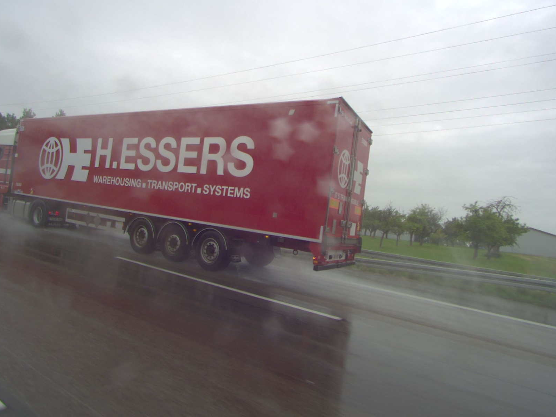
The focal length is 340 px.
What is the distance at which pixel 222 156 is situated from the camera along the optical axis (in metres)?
8.45

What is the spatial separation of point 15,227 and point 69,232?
155 cm

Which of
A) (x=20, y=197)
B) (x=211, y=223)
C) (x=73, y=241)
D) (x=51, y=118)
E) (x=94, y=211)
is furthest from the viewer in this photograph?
(x=20, y=197)

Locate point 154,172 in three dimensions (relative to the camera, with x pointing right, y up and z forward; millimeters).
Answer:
(-3469, 956, 9654)

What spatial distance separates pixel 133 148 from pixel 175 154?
1.73 m

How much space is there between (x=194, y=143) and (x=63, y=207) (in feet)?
19.8

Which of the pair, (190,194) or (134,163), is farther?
(134,163)

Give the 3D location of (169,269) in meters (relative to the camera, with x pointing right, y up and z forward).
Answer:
(-2.84, -1.54, 8.91)

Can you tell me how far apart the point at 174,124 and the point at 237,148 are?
7.56ft

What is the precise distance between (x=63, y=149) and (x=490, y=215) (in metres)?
31.5

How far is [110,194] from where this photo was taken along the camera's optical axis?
10.5 m

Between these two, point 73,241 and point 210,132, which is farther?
point 73,241

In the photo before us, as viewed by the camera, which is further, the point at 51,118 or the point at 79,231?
the point at 51,118

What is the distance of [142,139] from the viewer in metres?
9.97

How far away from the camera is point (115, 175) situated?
10439 mm

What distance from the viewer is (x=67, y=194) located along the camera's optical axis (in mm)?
11741

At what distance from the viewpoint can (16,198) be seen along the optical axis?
535 inches

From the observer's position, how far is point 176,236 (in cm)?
901

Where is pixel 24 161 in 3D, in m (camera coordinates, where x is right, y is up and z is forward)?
(-9.98, 1.78, 13.49)

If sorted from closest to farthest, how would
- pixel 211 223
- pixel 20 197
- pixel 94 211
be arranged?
pixel 211 223
pixel 94 211
pixel 20 197

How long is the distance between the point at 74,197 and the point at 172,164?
466 cm

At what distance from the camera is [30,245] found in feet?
37.4

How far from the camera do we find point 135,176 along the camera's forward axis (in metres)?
10.0
